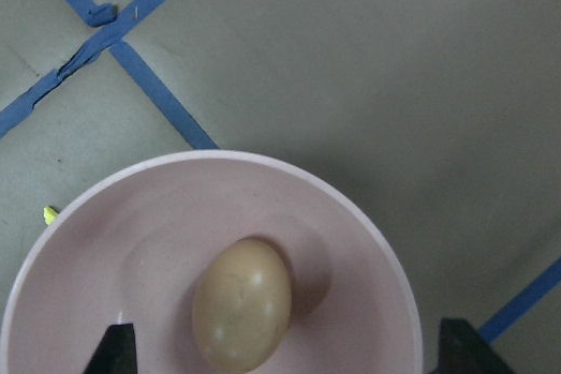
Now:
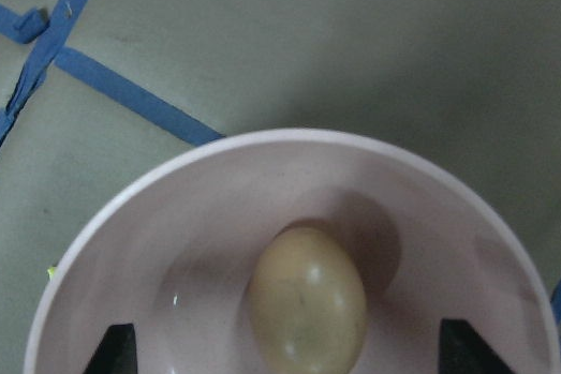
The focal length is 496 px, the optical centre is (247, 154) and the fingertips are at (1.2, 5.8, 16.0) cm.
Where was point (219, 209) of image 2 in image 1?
[199, 205]
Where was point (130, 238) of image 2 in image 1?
[122, 205]
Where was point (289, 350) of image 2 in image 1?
[218, 331]
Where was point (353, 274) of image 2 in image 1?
[286, 290]
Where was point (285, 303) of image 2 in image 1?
[228, 293]
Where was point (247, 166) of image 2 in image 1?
[234, 177]
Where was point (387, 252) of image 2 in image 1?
[319, 283]
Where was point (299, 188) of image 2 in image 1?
[267, 210]
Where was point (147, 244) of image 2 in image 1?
[133, 214]
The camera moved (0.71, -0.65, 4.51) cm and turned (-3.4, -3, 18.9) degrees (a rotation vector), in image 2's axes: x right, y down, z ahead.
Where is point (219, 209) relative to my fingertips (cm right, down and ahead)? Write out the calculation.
In image 1: (199, 205)
Lens distortion: small
Corrected for the turn = (199, 205) rotated by (3.4, 3, -18.9) degrees = (239, 184)
Parallax in y = 184 − 209 = -25 px
Pixels from centre = 184 − 154 = 30 px
Depth = (focal length × move down − pixels from centre × move ahead) / parallax = (496 × (-0.65) − 30 × 4.51) / (-25) = (-322.4 − 135.3) / (-25) = -457.7 / (-25) = 18.3 cm
Right of the camera = (x − centre x) × depth / focal length = (219 − 247) × 18.3 / 496 = -1.0 cm
Down from the camera = (y − centre y) × depth / focal length = (209 − 154) × 18.3 / 496 = 2.0 cm
From the fingertips = (right, down, depth) − fingertips = (-1.0, 2.0, 18.3) − (1.2, 5.8, 16.0) = (-2.2, -3.8, 2.3) cm
Between the fingers? no
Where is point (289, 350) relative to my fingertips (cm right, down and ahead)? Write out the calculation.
In image 1: (218, 331)
Lens distortion: small
Corrected for the turn = (218, 331) rotated by (3.4, 3, -18.9) degrees = (297, 295)
Parallax in y = 295 − 350 = -55 px
Pixels from centre = 295 − 154 = 141 px
Depth = (focal length × move down − pixels from centre × move ahead) / parallax = (496 × (-0.65) − 141 × 4.51) / (-55) = (-322.4 − 635.91) / (-55) = -958.31 / (-55) = 17.4 cm
Right of the camera = (x − centre x) × depth / focal length = (289 − 247) × 17.4 / 496 = 1.5 cm
Down from the camera = (y − centre y) × depth / focal length = (350 − 154) × 17.4 / 496 = 6.9 cm
From the fingertips = (right, down, depth) − fingertips = (1.5, 6.9, 17.4) − (1.2, 5.8, 16.0) = (0.3, 1.1, 1.4) cm
Between the fingers? maybe
